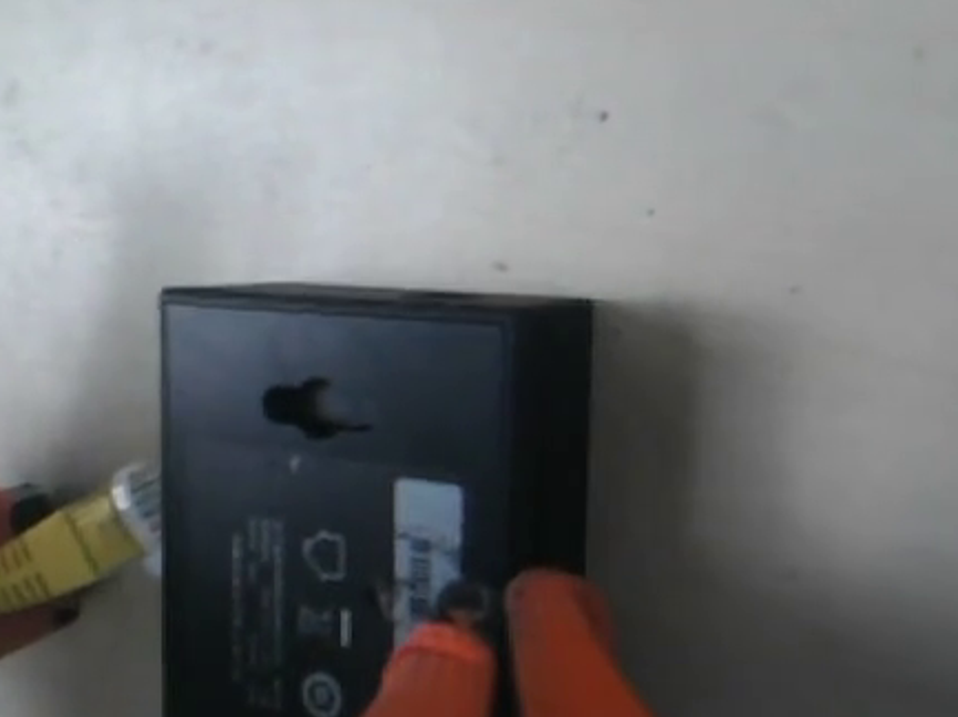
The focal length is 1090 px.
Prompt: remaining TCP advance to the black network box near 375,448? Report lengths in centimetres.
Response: 0.9 centimetres.

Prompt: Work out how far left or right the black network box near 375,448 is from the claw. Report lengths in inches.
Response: 0.6 inches left.

